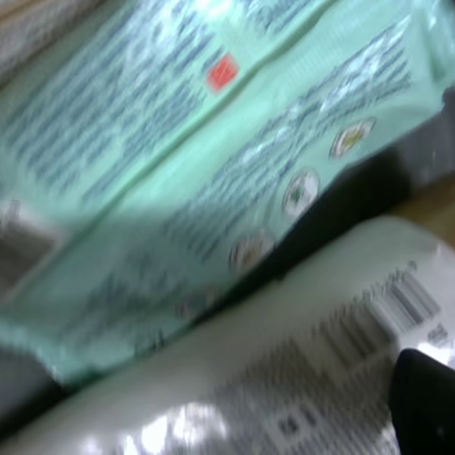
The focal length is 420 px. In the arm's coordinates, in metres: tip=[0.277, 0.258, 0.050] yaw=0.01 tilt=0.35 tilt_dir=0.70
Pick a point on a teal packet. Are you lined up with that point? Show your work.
Teal packet: pixel (77, 274)
Going straight down, the gripper lands at: (146, 340)
Offset right in the picture ≈ -0.017 m
Offset up in the picture ≈ 0.022 m
Picture right, in the arm's axes = (cos(yaw), sin(yaw)) = (cos(0.01), sin(0.01)) = (1.000, 0.010)
Picture up, in the arm's axes = (-sin(yaw), cos(yaw)) = (-0.010, 1.000)
Move = offset right × picture right + offset up × picture up = -0.017 × (1.000, 0.010) + 0.022 × (-0.010, 1.000) = (-0.017, 0.022) m
Target = tip + move = (0.277, 0.258) + (-0.017, 0.022) = (0.260, 0.280) m
Distance to move = √((-0.017)² + 0.022²) = 0.028 m
Lined up (within 0.02 m)? 0.028 ≥ 0.02, so no
